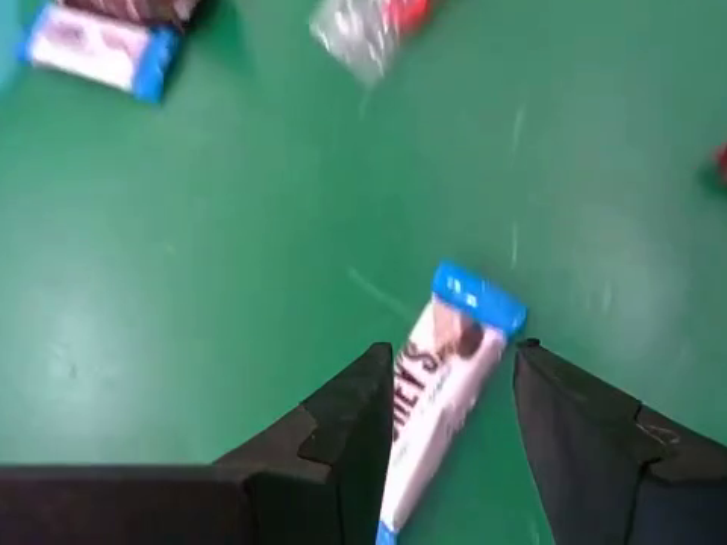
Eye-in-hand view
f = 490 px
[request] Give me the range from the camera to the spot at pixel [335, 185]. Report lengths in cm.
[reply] It's roughly 19.6 cm from the lens.
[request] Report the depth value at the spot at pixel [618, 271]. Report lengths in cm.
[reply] The camera is 15.2 cm from the spot at pixel [618, 271].
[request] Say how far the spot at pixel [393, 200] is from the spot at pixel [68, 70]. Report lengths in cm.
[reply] Roughly 18.1 cm.
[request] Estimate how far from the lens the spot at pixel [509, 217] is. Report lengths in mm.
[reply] The spot at pixel [509, 217] sits about 168 mm away.
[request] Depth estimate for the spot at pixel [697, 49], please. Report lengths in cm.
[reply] 15.4 cm from the camera.
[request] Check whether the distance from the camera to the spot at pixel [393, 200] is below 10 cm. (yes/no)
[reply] no
